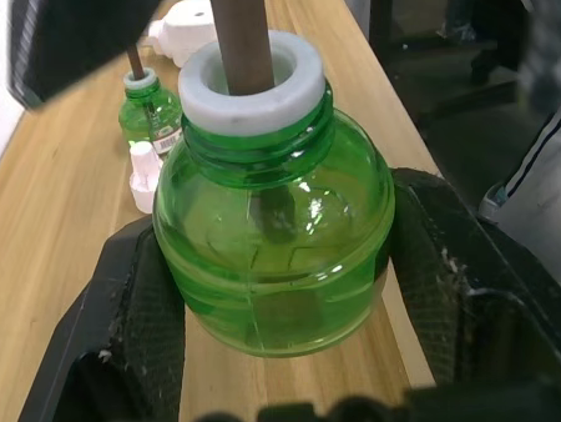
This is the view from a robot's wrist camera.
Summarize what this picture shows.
A black gripper holds a green translucent bottle with a white collar and a brown stick in its neck above a wooden surface, with a similar smaller-looking bottle and white items behind it.

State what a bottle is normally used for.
It is normally used for holding liquid.

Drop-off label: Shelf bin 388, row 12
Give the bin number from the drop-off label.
Bin 388

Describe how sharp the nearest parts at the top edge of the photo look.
The dark parts at the top edge are blurry and out of focus.

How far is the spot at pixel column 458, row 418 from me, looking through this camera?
about 58 millimeters

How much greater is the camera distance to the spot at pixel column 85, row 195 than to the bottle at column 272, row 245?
about 241 millimeters

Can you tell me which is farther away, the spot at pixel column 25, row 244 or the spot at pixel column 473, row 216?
the spot at pixel column 25, row 244

